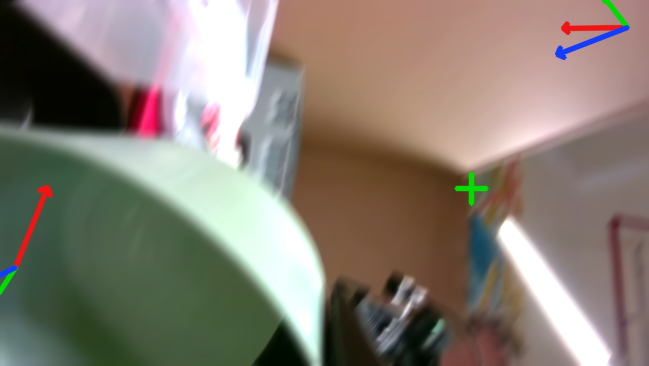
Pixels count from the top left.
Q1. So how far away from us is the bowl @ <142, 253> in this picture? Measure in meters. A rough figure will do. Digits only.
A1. 0.1

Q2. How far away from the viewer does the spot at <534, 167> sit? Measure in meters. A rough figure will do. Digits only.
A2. 2.6

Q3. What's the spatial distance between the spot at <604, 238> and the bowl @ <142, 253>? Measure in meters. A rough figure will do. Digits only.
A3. 2.9

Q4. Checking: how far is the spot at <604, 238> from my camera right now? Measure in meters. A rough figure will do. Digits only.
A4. 2.2

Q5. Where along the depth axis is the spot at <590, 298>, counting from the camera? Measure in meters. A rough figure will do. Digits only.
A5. 2.3

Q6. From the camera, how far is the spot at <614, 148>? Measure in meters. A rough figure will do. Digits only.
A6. 2.2

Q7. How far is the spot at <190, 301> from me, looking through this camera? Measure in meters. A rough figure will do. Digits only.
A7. 0.1

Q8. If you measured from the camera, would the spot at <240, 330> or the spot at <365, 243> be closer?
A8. spot at <240, 330>

